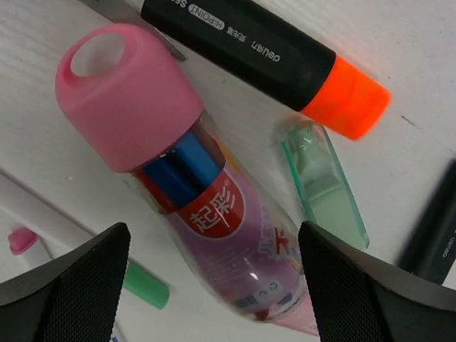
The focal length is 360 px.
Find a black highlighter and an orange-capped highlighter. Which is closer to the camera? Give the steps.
Black highlighter: pixel (449, 219), depth ≈ 19.0 cm
Orange-capped highlighter: pixel (256, 39), depth ≈ 13.2 cm
Depths: 13.2 < 19.0
Answer: orange-capped highlighter
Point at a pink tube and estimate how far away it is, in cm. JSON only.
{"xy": [191, 182], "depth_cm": 12.4}
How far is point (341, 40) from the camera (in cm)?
15.0
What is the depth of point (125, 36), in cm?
11.8
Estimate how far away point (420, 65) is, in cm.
16.1
